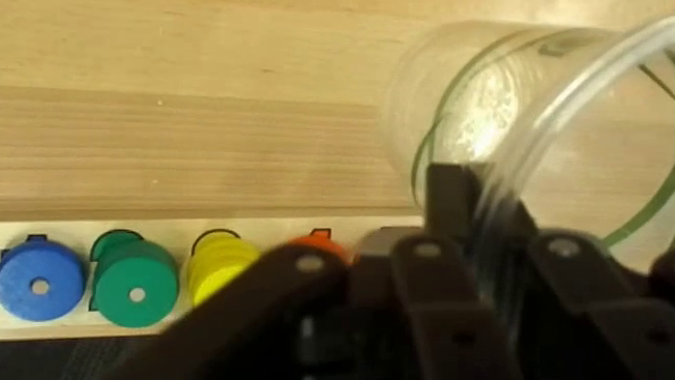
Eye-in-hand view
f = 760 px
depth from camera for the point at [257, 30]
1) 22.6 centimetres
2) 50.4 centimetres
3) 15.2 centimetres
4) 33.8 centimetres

4

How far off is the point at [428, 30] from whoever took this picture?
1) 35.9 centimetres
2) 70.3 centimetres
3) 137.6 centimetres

1

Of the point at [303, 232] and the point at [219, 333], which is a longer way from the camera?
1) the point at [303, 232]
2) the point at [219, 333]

1

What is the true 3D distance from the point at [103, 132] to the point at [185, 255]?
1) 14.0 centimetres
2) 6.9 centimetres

2

